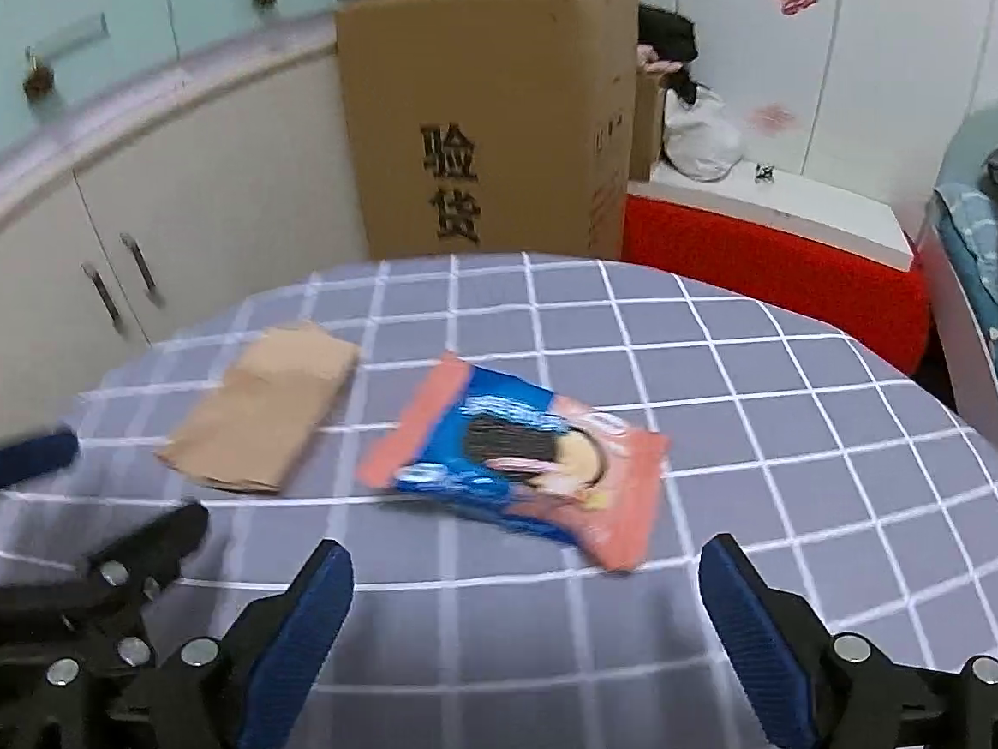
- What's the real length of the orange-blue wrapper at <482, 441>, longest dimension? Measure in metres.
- 0.09m
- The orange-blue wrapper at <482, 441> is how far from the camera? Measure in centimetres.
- 17cm
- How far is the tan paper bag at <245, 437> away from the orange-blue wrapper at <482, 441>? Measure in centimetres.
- 10cm
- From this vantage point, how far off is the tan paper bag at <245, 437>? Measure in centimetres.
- 18cm
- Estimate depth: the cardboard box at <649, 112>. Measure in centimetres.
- 100cm
